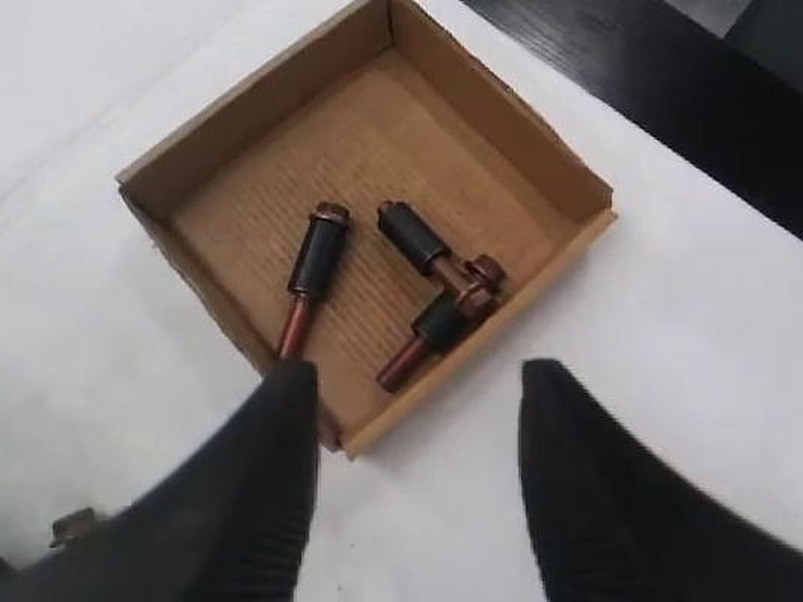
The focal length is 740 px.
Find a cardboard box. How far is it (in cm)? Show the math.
Pixel: (256, 106)
Edges: (222, 331), (503, 85)
Size in pixels = sqrt((503 - 222)^2 + (331 - 85)^2) = 373 px
Actual size: about 16.1 cm
Distance = focal length * actual size / size in pixels = 740 * 16.1 / 373 = 31.9 cm
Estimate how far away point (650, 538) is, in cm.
7.0
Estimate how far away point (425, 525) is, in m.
0.307
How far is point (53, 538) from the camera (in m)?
0.299
